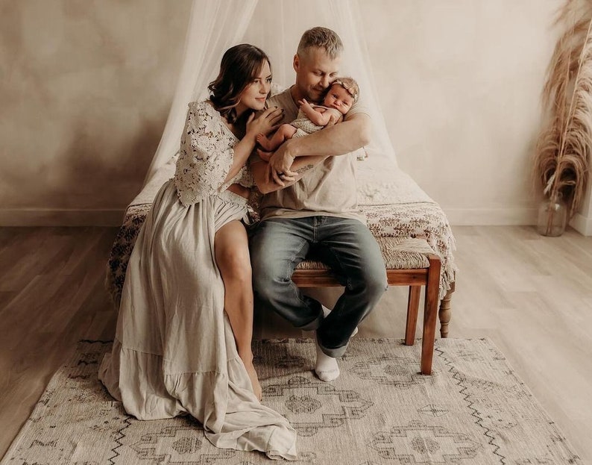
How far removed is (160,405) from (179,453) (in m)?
0.23

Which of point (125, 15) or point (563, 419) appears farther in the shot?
point (125, 15)

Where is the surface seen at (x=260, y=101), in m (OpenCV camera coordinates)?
(-0.12, -0.46, 2.26)

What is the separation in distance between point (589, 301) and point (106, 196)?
110 inches

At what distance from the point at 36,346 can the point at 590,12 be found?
3450mm

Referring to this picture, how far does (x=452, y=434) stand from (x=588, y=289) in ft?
4.94

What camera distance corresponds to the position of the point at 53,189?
3977 mm

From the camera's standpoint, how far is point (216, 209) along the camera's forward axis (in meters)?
2.30

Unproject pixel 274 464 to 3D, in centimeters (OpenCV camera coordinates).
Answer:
(-6, 70, 194)

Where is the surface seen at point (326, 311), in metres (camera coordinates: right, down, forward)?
(0.12, 0.31, 2.50)

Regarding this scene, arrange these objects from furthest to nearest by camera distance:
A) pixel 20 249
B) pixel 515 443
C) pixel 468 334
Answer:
pixel 20 249
pixel 468 334
pixel 515 443

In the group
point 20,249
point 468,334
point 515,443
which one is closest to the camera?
point 515,443

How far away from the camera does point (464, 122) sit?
12.9 feet

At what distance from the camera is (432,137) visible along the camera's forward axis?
155 inches

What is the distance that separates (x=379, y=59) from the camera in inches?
149

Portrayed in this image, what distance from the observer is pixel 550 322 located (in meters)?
2.85

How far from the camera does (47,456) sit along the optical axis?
1968mm

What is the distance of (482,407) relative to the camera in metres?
2.22

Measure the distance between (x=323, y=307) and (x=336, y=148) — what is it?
627 mm

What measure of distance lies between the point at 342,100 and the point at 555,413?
4.28 feet

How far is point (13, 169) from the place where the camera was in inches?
155

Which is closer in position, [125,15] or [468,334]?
[468,334]

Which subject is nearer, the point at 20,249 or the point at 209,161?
the point at 209,161
